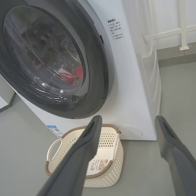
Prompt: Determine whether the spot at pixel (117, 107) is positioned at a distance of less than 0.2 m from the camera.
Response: nope

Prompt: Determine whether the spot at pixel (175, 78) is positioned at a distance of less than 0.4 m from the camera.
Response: nope

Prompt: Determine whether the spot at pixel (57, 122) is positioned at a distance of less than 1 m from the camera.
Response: yep

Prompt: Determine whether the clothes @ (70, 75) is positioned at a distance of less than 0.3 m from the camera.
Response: nope

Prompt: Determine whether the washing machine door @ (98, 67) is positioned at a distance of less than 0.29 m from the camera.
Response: nope

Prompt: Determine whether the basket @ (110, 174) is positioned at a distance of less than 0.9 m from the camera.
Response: yep

